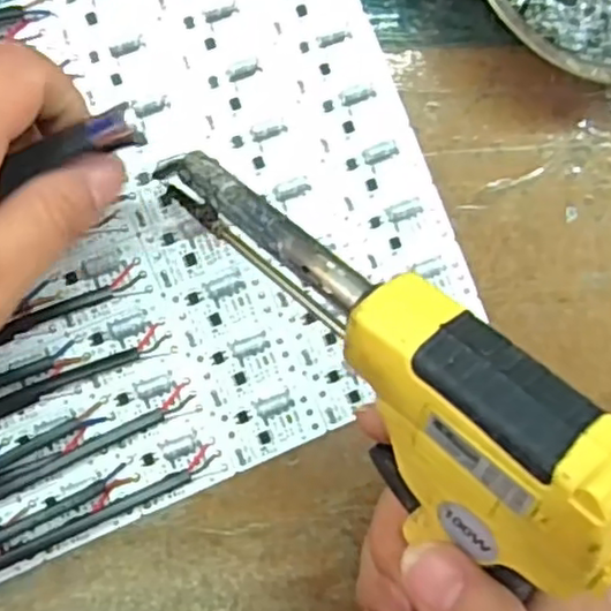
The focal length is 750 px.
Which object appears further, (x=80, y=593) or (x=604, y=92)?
(x=604, y=92)

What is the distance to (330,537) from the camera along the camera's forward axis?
1.028 feet

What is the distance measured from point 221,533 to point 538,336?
15.6cm

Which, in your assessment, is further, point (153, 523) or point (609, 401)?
point (609, 401)

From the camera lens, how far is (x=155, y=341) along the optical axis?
29.3 cm

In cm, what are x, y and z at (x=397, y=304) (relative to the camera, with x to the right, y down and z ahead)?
(2.5, 0.0, 21.0)

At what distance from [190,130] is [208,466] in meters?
0.13

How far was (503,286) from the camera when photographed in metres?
0.33

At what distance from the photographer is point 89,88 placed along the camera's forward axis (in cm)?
28.2

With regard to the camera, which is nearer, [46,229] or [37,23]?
[46,229]

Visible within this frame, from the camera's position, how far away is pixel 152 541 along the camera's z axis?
29.7 cm

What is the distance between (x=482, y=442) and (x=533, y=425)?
1.4cm

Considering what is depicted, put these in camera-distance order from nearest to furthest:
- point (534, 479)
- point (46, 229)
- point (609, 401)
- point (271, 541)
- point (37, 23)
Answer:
point (534, 479), point (46, 229), point (37, 23), point (271, 541), point (609, 401)

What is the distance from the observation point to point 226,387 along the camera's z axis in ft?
0.98

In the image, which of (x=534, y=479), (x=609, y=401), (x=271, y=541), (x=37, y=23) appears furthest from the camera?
(x=609, y=401)

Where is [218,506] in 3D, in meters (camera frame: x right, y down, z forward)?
(-0.035, 0.080, 0.302)

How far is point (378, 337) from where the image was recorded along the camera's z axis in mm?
207

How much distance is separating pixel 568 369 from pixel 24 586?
0.24 metres

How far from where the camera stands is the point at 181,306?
0.29m

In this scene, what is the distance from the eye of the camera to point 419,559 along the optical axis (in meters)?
0.22

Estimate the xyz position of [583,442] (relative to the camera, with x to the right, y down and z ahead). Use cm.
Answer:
(6.6, 3.2, 18.8)

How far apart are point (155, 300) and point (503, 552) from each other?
0.15 metres

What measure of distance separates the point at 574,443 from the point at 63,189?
0.514 feet
